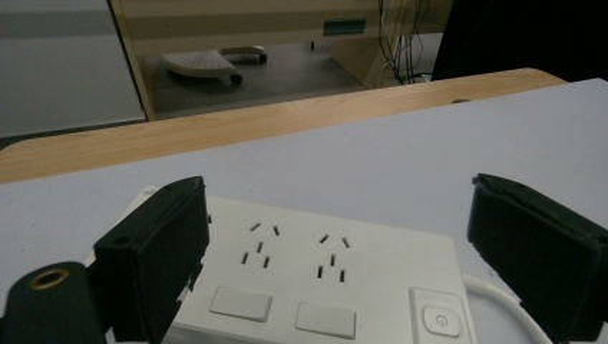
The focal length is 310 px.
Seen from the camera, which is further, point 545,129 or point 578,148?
point 545,129

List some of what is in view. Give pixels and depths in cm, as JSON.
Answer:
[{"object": "switches", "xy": [241, 303], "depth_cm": 15.8}]

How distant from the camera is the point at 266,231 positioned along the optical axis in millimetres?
194

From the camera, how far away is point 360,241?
0.194m

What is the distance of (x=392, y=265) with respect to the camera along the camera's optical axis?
0.183 m

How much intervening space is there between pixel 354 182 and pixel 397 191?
0.122 feet

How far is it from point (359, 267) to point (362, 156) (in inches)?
5.53

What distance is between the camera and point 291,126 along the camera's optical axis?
36.7 cm

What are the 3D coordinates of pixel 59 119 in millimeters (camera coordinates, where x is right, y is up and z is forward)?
(-914, 197, 1151)

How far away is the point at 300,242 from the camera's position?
19.0 cm

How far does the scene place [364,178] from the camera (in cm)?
27.7

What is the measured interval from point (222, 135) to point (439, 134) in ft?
0.781

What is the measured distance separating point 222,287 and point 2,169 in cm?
26.8

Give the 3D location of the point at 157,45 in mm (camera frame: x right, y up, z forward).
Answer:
(-559, 483, 1173)

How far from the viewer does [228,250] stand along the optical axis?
183 millimetres

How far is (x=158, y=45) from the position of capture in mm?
1175

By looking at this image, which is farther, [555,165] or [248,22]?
[248,22]

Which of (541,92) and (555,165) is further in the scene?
(541,92)
